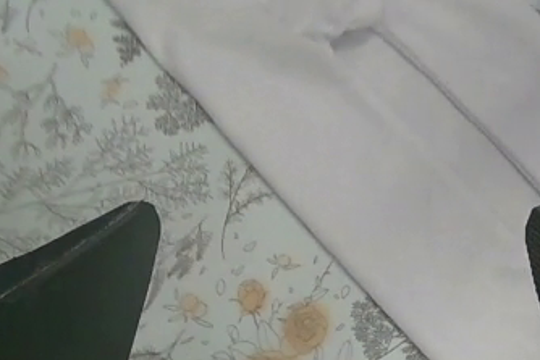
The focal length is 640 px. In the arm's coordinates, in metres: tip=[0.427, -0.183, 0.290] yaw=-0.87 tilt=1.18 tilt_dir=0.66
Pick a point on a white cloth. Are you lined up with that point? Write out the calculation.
White cloth: pixel (396, 91)
Spot straight below the gripper: (293, 293)
Gap right in the picture ≈ 0.068 m
Gap up in the picture ≈ 0.139 m
Picture right, in the arm's axes = (cos(yaw), sin(yaw)) = (cos(-0.87), sin(-0.87)) = (0.645, -0.764)
Picture up, in the arm's axes = (-sin(yaw), cos(yaw)) = (0.764, 0.645)
Move = gap right × picture right + gap up × picture up = 0.068 × (0.645, -0.764) + 0.139 × (0.764, 0.645) = (0.150, 0.038) m
Target = tip + move = (0.427, -0.183) + (0.150, 0.038) = (0.577, -0.145) m
Length of the move = √(0.150² + 0.038²) = 0.155 m
Lined up (within 0.02 m)? 0.155 ≥ 0.02, so no
